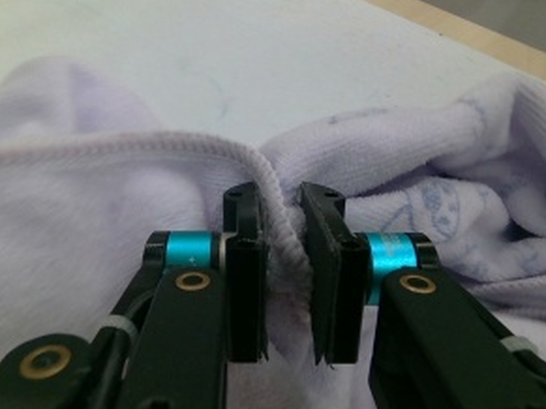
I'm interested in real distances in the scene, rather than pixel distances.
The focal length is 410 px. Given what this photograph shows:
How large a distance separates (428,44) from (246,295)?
31.4 centimetres

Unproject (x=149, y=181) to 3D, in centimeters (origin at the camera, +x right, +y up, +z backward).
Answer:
(-3.9, 0.7, -12.4)

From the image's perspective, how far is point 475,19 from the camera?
2.016 m

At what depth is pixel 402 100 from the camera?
0.269m

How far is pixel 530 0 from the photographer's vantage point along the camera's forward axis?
2.300 m

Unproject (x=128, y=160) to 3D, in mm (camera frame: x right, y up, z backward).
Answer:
(-45, 14, -124)

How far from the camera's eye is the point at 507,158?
6.61 inches

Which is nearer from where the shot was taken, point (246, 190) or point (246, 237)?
point (246, 237)

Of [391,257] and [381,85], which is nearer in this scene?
[391,257]

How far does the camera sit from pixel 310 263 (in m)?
0.095

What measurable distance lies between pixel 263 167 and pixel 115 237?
0.053 meters

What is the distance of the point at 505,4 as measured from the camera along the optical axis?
221.3 centimetres

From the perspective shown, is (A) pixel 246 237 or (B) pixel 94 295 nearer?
(A) pixel 246 237

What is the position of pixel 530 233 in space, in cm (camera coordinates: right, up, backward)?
(10.5, -1.2, -17.5)

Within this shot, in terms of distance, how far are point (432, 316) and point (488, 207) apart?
0.119 metres

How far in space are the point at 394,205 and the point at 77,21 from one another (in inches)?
9.56

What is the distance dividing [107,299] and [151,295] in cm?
5.3

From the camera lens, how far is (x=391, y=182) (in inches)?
5.79

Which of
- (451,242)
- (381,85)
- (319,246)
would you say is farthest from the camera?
(381,85)

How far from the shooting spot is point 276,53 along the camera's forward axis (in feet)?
0.916

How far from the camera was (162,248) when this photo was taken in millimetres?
81

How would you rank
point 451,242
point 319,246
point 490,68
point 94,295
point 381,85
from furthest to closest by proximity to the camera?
point 490,68
point 381,85
point 451,242
point 94,295
point 319,246

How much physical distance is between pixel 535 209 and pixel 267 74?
0.540 feet
